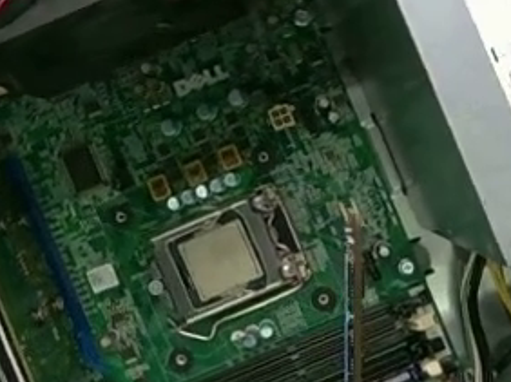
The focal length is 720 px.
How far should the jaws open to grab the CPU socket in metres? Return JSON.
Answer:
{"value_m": 0.068}
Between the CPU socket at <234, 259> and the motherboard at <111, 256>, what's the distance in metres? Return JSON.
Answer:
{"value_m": 0.060}
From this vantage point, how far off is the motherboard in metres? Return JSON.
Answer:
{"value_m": 0.348}
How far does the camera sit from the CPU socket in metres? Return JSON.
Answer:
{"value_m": 0.344}
